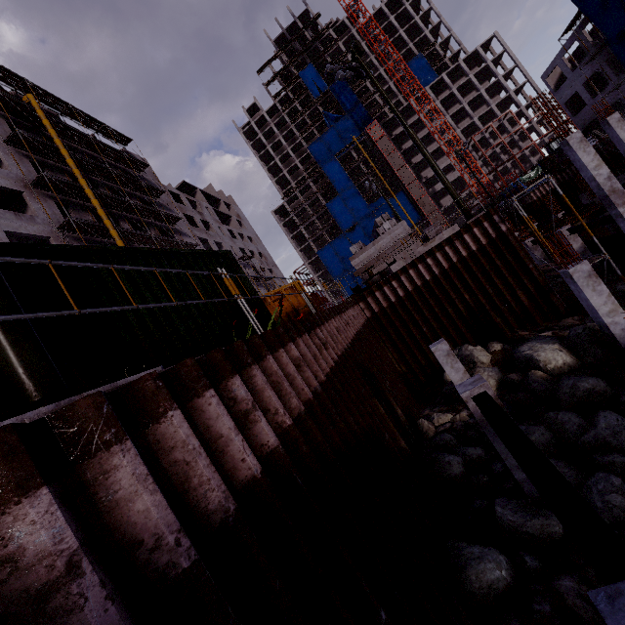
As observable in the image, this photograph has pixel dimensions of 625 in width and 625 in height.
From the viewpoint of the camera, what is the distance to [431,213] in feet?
231

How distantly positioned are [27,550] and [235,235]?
196 feet

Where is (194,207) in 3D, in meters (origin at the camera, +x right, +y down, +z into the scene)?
(-19.19, -17.12, 50.97)

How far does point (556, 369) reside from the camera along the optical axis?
11.1 meters

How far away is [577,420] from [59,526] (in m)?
11.1

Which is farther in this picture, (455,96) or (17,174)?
(455,96)

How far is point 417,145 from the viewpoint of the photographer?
53.7 feet

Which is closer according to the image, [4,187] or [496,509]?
[496,509]

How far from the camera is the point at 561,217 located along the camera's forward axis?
26.8 metres

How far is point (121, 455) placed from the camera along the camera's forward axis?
192 cm

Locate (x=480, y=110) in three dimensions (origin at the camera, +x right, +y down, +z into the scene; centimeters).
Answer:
(3780, -4525, 7012)

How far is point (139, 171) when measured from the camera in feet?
127

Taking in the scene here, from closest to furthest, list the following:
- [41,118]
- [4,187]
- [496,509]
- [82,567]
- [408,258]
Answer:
[82,567] → [496,509] → [408,258] → [4,187] → [41,118]

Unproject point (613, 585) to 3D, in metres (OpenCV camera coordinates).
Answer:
(2.22, 2.01, 2.30)

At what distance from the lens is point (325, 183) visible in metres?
73.9

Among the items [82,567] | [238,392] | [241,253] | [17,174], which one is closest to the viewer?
[82,567]

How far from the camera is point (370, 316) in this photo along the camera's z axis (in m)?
16.5

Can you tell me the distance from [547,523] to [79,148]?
142ft

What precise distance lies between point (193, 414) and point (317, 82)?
9296 centimetres

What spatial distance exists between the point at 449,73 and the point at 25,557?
92.0 metres

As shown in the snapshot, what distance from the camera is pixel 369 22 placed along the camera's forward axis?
201 ft

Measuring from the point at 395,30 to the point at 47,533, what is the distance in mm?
104889

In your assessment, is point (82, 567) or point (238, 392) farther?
point (238, 392)
